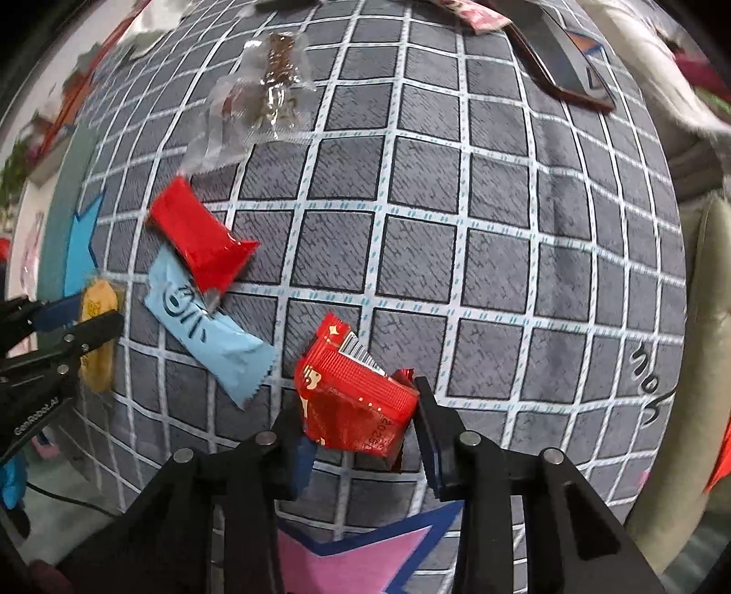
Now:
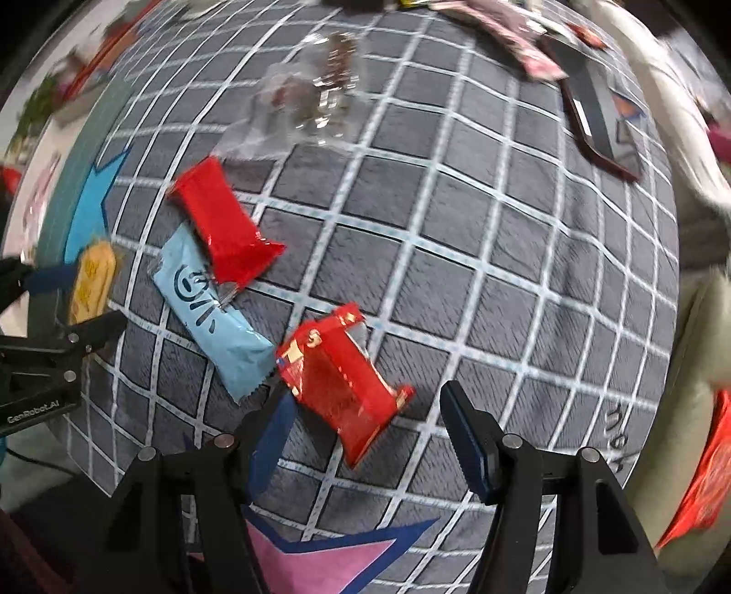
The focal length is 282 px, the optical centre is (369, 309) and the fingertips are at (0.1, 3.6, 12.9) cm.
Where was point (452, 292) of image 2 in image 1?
[436, 253]
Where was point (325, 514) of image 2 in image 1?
[351, 509]
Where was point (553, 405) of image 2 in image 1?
[571, 354]
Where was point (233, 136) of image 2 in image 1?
[194, 153]
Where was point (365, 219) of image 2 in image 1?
[332, 199]
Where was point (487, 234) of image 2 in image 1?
[461, 188]
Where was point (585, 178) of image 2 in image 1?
[554, 115]
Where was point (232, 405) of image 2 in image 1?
[237, 412]
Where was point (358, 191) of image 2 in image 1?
[321, 174]
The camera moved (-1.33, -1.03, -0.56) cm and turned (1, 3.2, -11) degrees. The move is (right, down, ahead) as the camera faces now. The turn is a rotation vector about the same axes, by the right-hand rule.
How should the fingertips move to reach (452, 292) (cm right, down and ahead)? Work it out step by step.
Same point in image 1: (436, 253)
Lens distortion: small
With the camera's turn undone = (436, 253) rotated by (-1, -3.2, 11) degrees = (428, 271)
Parallax in x = 428 - 452 = -24 px
Pixels from centre = 428 - 369 = 59 px
Depth = (focal length × move right - pixels from centre × move ahead) / parallax = (282 × (-1.33) - 59 × (-0.56)) / (-24) = (-375.06 - (-33.04)) / (-24) = -342.02 / (-24) = 14.3 cm
Right of the camera = (x - centre x) × depth / focal length = (452 - 369) × 14.3 / 282 = 4.2 cm
Down from the camera = (y - centre y) × depth / focal length = (292 - 309) × 14.3 / 282 = -0.9 cm
Offset = (right, down, depth) - fingertips = (4.2, -0.9, 14.3) - (0.1, 3.6, 12.9) = (4.1, -4.5, 1.4) cm
If I closed now, would that point be between the fingertips? no
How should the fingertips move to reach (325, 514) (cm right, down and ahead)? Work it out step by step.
Same point in image 1: (351, 509)
Lens distortion: noticeable, but triangulation still works here
With the camera's turn undone = (351, 509) rotated by (-1, -3.2, 11) degrees = (296, 509)
Parallax in x = 296 - 325 = -29 px
Pixels from centre = 296 - 369 = -73 px
Depth = (focal length × move right - pixels from centre × move ahead) / parallax = (282 × (-1.33) - (-73) × (-0.56)) / (-29) = (-375.06 - 40.88) / (-29) = -415.94 / (-29) = 14.3 cm
Right of the camera ≈ -2.8 cm
Down from the camera ≈ 13.0 cm
Offset = (right, down, depth) - fingertips = (-2.8, 13.0, 14.3) - (0.1, 3.6, 12.9) = (-2.9, 9.4, 1.4) cm
If I closed now, would that point be between the fingertips? no
